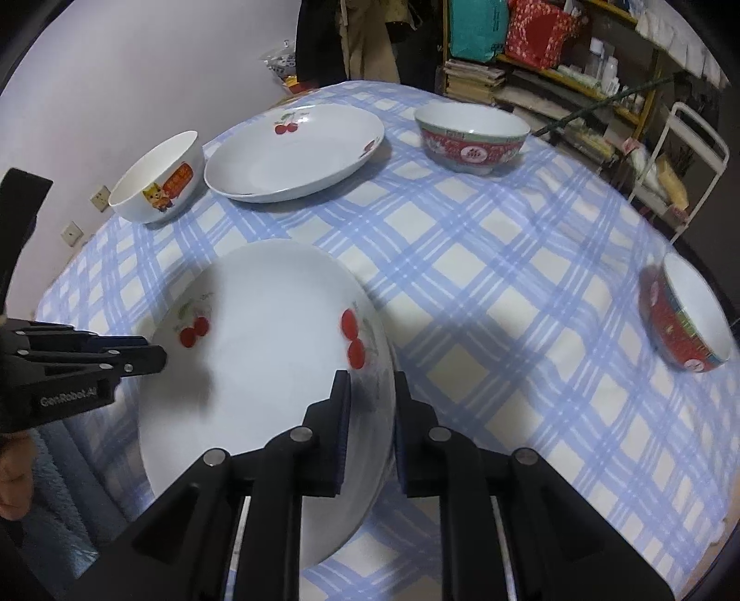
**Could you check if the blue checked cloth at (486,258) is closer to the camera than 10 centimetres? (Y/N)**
N

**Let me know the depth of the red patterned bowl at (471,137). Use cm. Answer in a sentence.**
It's 18.9 centimetres away.

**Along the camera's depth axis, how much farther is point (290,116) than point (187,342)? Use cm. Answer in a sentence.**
That's about 11.7 centimetres.

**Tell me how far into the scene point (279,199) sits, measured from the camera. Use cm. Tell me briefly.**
About 21.0 centimetres from the camera.

